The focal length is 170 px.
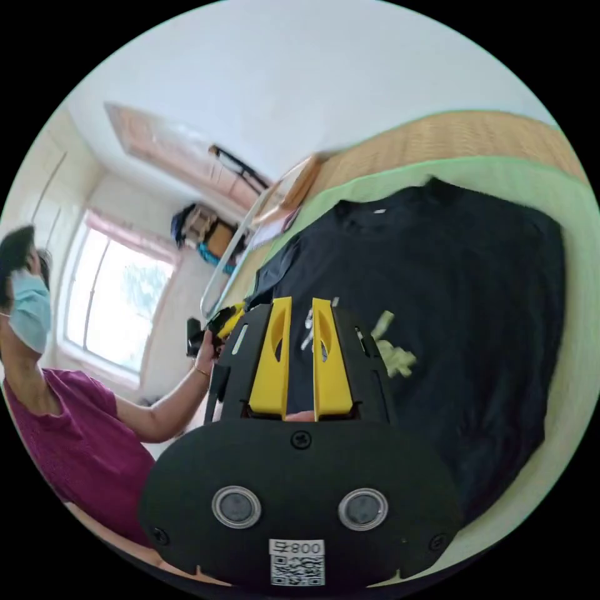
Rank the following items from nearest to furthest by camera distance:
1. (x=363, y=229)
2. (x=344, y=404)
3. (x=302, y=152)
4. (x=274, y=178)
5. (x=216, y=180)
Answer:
(x=344, y=404) → (x=363, y=229) → (x=302, y=152) → (x=274, y=178) → (x=216, y=180)

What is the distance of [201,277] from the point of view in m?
3.280

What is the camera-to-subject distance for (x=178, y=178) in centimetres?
157.3

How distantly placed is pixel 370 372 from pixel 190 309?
13.058 feet

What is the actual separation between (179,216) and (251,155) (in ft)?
6.347

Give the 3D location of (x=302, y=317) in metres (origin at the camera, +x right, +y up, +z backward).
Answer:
(0.001, -0.029, -0.421)

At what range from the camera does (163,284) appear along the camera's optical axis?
2.940 meters

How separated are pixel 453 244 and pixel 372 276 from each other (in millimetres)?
163

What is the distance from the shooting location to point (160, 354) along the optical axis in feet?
9.697

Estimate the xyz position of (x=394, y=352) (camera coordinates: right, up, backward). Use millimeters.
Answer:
(139, -71, -237)

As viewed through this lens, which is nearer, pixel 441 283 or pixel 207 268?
pixel 441 283

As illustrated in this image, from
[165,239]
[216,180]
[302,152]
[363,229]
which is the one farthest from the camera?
[165,239]

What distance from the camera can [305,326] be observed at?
0.396 meters

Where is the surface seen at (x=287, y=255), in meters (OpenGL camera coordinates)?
(-0.052, 0.178, -0.612)

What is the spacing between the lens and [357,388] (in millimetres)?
66

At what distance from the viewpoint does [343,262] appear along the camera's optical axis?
1.305ft

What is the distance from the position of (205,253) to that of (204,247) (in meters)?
0.132

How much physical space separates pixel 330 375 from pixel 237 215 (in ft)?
9.179

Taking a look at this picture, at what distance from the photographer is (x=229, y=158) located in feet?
3.333

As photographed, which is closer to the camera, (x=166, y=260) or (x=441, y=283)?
(x=441, y=283)

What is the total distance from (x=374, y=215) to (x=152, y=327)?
4157 mm

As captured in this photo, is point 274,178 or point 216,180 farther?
point 216,180

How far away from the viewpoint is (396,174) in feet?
1.191
